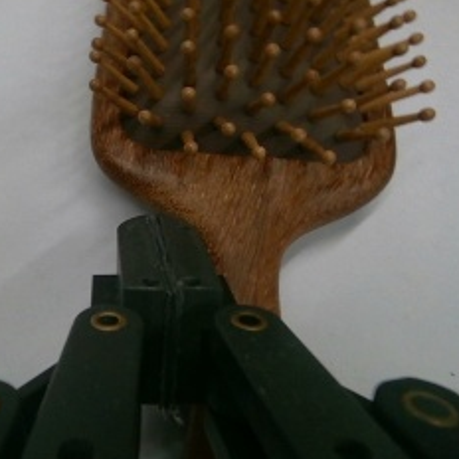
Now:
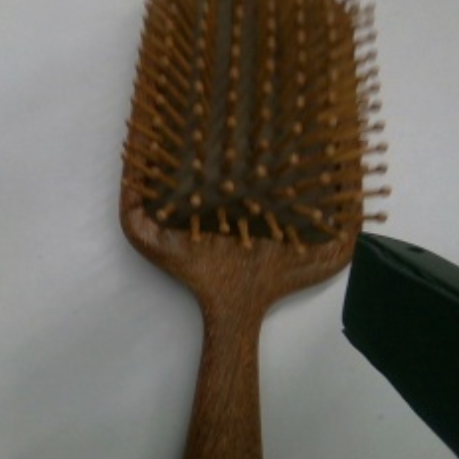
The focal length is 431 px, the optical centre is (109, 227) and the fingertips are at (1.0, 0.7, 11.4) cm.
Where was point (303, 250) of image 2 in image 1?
[327, 169]
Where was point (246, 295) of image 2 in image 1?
[259, 226]
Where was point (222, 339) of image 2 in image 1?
[232, 281]
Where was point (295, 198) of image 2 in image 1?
[314, 102]
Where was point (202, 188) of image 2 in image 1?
[194, 91]
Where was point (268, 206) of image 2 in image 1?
[279, 114]
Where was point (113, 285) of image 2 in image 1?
[84, 238]
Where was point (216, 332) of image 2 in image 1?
[224, 273]
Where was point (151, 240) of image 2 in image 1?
[131, 165]
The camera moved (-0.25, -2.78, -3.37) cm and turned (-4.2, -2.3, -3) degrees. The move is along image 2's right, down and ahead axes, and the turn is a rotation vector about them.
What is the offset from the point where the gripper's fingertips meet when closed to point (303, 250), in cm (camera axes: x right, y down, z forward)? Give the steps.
In image 1: (327, 169)
Lens distortion: small
With the camera's turn undone = (327, 169) rotated by (4.2, 2.3, 3) degrees = (356, 147)
Parallax in y = 147 - 250 = -103 px
Pixels from centre = 147 - 227 = -80 px
Depth = (focal length * move down - pixels from centre * move ahead) / parallax = (431 * (-2.78) - (-80) * (-3.37)) / (-103) = (-1198.18 - 269.6) / (-103) = -1467.78 / (-103) = 14.3 cm
Right of the camera = (x - centre x) * depth / focal length = (303 - 109) * 14.3 / 431 = 6.4 cm
Down from the camera = (y - centre y) * depth / focal length = (250 - 227) * 14.3 / 431 = 0.8 cm
From the fingertips = (right, down, depth) - fingertips = (6.4, 0.8, 14.3) - (1.0, 0.7, 11.4) = (5.4, 0.1, 2.9) cm
Is that point where the fingertips would close? no
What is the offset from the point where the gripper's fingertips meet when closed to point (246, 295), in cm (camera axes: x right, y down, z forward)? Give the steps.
In image 1: (259, 226)
Lens distortion: small
With the camera's turn undone = (259, 226) rotated by (4.2, 2.3, 3) degrees = (280, 203)
Parallax in y = 203 - 295 = -92 px
Pixels from centre = 203 - 227 = -24 px
Depth = (focal length * move down - pixels from centre * move ahead) / parallax = (431 * (-2.78) - (-24) * (-3.37)) / (-92) = (-1198.18 - 80.88) / (-92) = -1279.06 / (-92) = 13.9 cm
Right of the camera = (x - centre x) * depth / focal length = (246 - 109) * 13.9 / 431 = 4.4 cm
Down from the camera = (y - centre y) * depth / focal length = (295 - 227) * 13.9 / 431 = 2.2 cm
From the fingertips = (right, down, depth) - fingertips = (4.4, 2.2, 13.9) - (1.0, 0.7, 11.4) = (3.4, 1.5, 2.5) cm
Is that point where the fingertips would close? no
